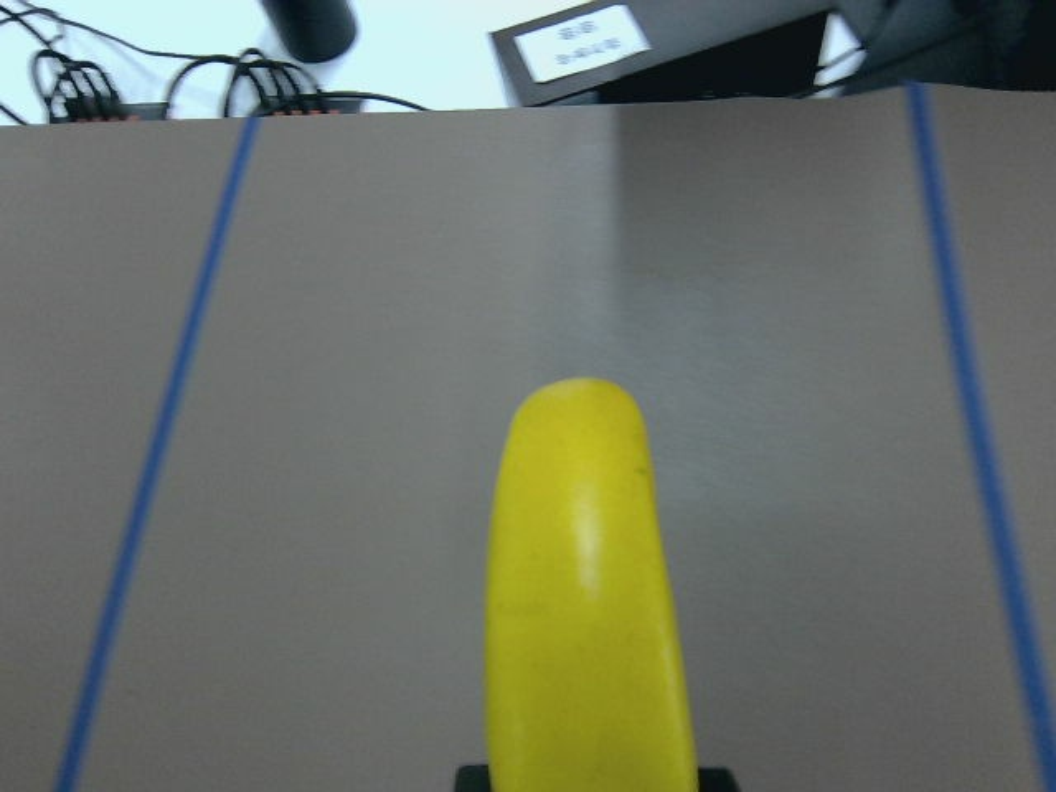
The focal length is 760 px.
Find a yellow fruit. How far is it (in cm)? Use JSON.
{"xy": [588, 708], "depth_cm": 12.6}
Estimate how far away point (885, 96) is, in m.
0.43
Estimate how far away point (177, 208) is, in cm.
46.0
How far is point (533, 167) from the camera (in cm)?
44.2
